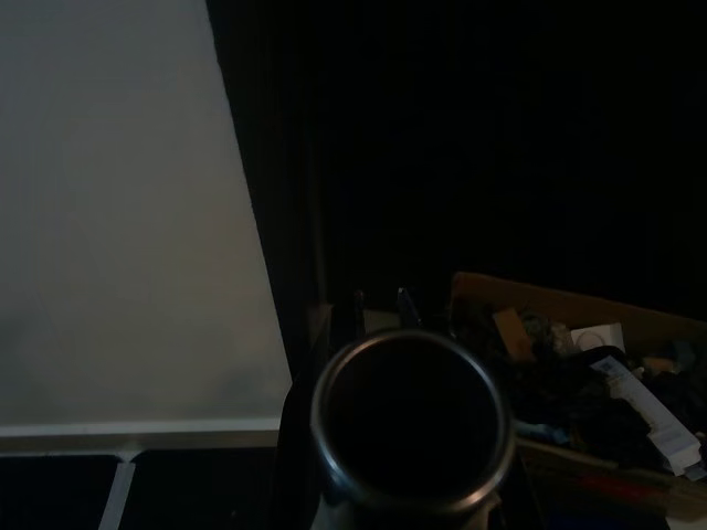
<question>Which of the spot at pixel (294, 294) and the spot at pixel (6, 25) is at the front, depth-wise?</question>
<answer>spot at pixel (6, 25)</answer>
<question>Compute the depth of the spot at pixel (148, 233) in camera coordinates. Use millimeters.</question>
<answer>408</answer>
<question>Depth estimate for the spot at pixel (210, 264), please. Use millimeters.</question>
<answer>435</answer>
